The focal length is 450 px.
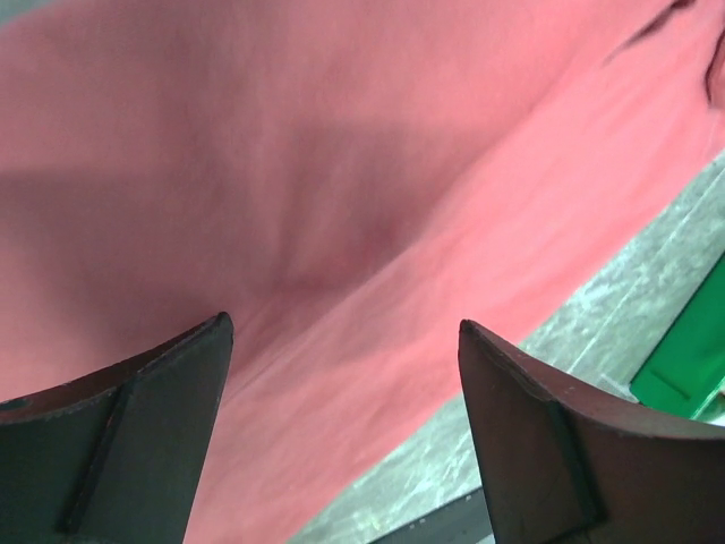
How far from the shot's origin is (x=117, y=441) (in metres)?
0.081

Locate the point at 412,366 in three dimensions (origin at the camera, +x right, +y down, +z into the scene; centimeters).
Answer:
(2.8, 4.9, 23.7)

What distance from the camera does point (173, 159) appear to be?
0.400 ft

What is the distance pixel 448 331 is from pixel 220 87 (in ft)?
0.543

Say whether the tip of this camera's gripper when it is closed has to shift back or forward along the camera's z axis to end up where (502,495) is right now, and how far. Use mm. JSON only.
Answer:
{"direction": "back", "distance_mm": 47}

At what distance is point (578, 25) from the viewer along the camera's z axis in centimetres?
16.6

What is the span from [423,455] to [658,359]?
0.291 m

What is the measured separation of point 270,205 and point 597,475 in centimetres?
11.5

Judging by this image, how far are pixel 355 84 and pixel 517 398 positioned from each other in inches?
4.00

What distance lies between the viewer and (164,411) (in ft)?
0.328

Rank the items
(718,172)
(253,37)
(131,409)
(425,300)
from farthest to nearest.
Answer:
(718,172)
(425,300)
(253,37)
(131,409)

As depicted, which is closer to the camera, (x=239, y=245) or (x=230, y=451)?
(x=239, y=245)

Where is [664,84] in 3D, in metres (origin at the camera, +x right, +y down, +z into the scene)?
(0.149, -0.093, 0.215)

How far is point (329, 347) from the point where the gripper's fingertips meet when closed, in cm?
4.8

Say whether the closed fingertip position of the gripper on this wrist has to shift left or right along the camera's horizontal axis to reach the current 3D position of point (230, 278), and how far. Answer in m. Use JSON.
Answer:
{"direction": "left", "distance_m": 0.038}

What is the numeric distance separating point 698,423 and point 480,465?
0.219 feet

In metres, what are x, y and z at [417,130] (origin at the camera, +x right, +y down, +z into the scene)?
(0.020, -0.051, 0.158)

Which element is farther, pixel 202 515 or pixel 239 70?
pixel 202 515

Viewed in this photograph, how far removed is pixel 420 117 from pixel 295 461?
176mm

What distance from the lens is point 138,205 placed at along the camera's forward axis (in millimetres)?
124

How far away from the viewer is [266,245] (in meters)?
0.151

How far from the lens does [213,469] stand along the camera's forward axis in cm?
20.0

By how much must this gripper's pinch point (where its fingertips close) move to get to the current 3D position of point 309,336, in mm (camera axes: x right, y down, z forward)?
(-15, 8, 36)

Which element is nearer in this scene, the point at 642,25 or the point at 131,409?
the point at 131,409

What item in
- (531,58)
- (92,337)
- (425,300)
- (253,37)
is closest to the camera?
(253,37)

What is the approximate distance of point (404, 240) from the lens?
18.4cm

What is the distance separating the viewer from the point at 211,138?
12.4cm
